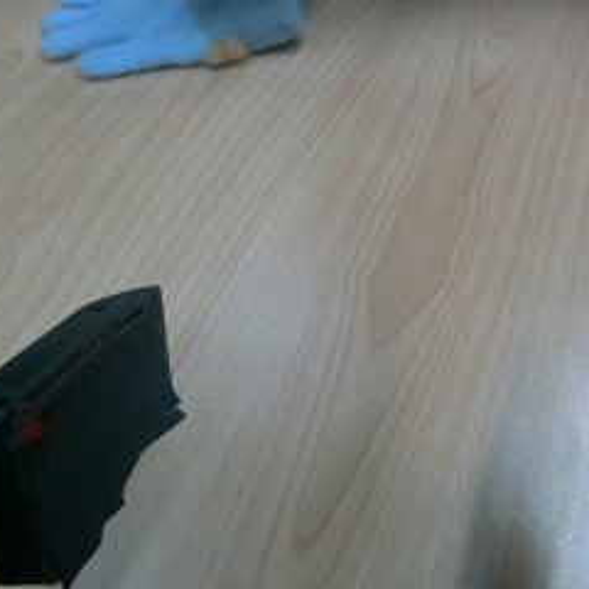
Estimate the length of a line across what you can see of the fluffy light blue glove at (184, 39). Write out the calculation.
True span ≈ 11.9 cm
Endpoints: (42, 39), (290, 39)
Span in the image = 290 - 42 = 248 px
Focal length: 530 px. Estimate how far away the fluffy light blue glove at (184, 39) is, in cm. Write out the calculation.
Depth = focal length · true span / span in the image = 530 · 11.9 / 248 = 25.4 cm
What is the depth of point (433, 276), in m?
0.170
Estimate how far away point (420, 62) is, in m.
0.236
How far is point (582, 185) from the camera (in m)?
0.191
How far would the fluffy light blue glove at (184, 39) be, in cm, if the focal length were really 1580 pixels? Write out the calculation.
Depth = focal length · true span / span in the image = 1580 · 11.9 / 248 = 75.8 cm
